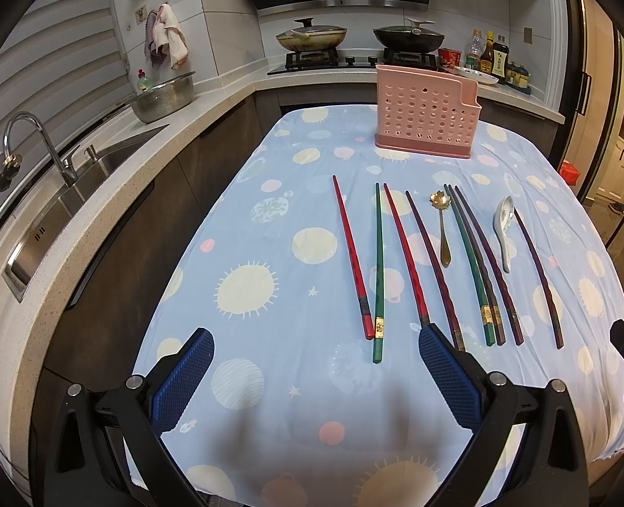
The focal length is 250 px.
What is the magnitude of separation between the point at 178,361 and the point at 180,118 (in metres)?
0.710

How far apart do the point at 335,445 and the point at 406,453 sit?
5.4 centimetres

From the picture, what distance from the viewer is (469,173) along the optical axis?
0.342 meters

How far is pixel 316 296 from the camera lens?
233mm

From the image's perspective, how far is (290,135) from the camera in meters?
0.471

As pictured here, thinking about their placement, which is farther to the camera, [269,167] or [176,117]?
[176,117]

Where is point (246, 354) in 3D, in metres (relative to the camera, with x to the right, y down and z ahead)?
(-0.057, 0.087, 0.201)

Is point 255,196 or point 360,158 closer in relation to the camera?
point 255,196

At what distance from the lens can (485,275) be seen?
0.715 feet

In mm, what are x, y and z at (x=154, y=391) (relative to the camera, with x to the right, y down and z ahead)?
(-52, 46, 62)

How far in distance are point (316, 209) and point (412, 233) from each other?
0.394 feet

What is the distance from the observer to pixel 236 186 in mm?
369

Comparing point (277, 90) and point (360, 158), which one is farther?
point (277, 90)

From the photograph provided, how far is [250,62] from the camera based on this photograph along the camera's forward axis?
3.185ft

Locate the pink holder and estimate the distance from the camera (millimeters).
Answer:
(426,111), 332 millimeters

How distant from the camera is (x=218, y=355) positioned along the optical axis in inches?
7.96

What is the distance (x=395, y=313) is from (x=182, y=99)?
0.891m

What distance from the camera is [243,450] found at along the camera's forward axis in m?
0.146
